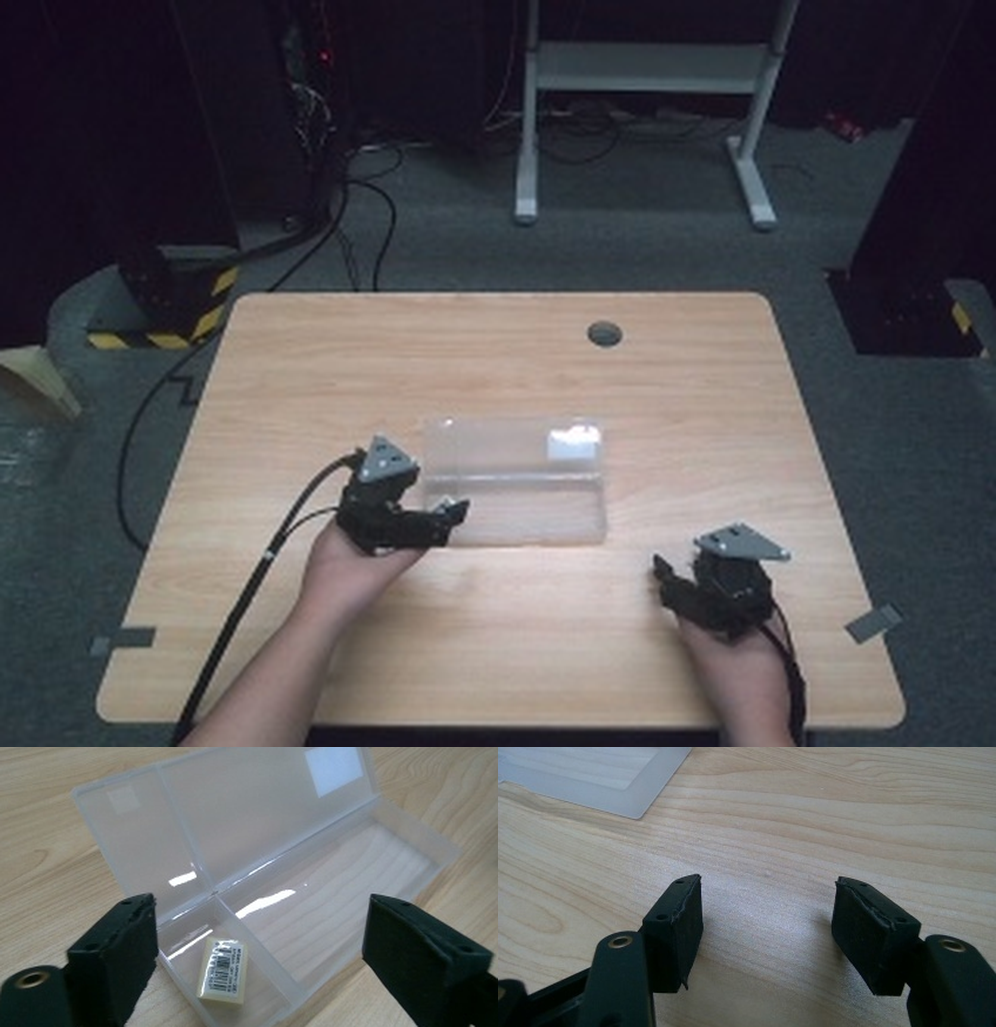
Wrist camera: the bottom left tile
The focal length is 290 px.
the small eraser at [221, 972] depth (from camera) - 147 mm
line length the lid at [236, 808] to the small eraser at [221, 972] - 91 mm
the small eraser at [221, 972] grasp width - 22 mm
the small eraser at [221, 972] real-world length - 32 mm
